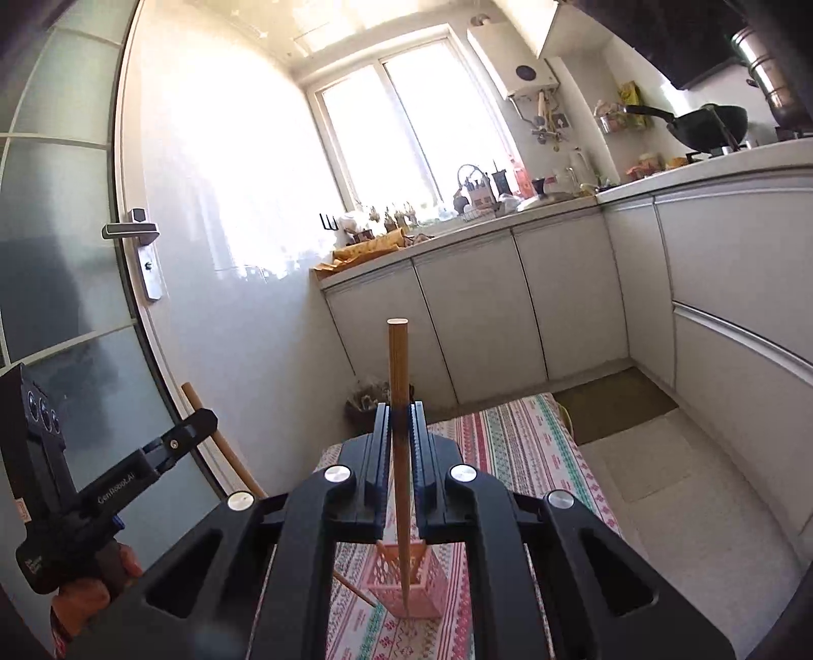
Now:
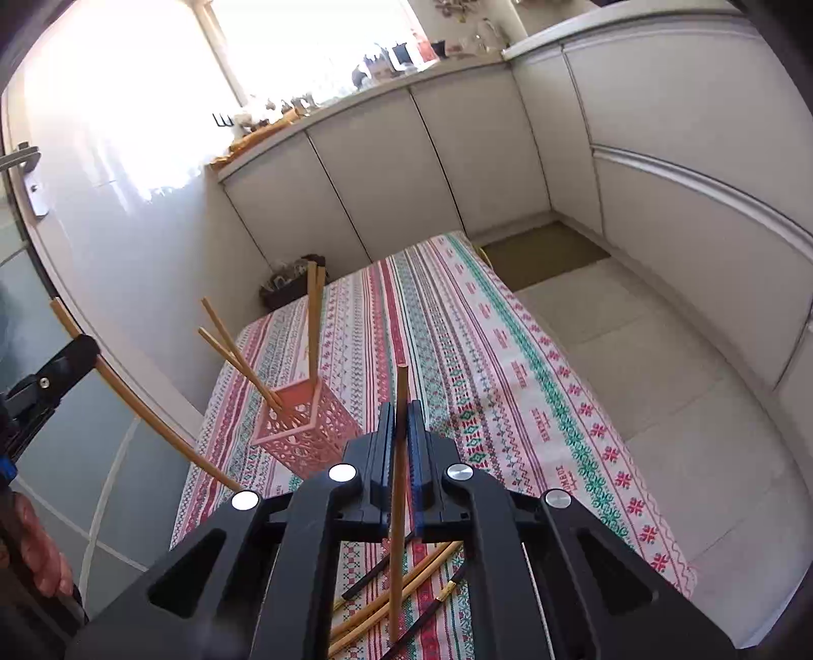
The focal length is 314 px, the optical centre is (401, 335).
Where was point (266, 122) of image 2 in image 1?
[369, 233]
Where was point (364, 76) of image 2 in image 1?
[465, 203]
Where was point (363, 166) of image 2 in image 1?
[462, 303]
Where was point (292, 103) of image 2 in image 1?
[396, 218]
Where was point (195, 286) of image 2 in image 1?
[288, 391]
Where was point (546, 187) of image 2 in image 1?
[626, 334]
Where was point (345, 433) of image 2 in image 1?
[439, 587]
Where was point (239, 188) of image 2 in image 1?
[340, 300]
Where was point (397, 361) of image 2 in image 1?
hidden
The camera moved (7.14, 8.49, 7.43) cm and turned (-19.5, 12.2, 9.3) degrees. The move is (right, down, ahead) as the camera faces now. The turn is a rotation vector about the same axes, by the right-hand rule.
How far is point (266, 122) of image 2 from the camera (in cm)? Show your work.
In image 1: (369, 233)
Lens distortion: too large to triangulate
Depth by eye: about 129.6 cm
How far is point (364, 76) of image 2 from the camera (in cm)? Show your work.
In image 1: (465, 203)
Lens distortion: too large to triangulate
Depth by eye: about 119.9 cm
